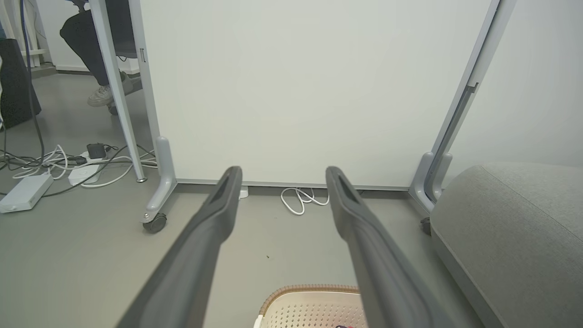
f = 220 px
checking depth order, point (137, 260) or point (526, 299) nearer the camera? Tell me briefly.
Point (526, 299) is nearer the lens.
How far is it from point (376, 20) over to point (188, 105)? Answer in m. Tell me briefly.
Somewhere around 0.600 metres.
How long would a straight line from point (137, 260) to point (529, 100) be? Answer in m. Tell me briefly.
Approximately 1.350 metres.
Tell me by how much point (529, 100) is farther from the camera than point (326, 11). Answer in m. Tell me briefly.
About 0.145 metres.
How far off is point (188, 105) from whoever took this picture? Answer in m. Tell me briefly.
It's 0.687 metres away.
